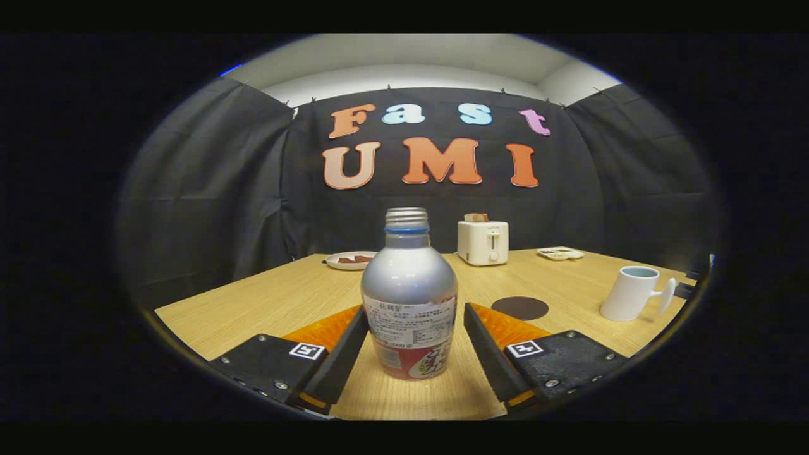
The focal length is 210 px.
Query: Determine the physical width of the silver bottle.
Result: About 6.3 centimetres
Query: Of the silver bottle and the dark round coaster @ (526,308), which lies nearer to the camera?
Result: The silver bottle
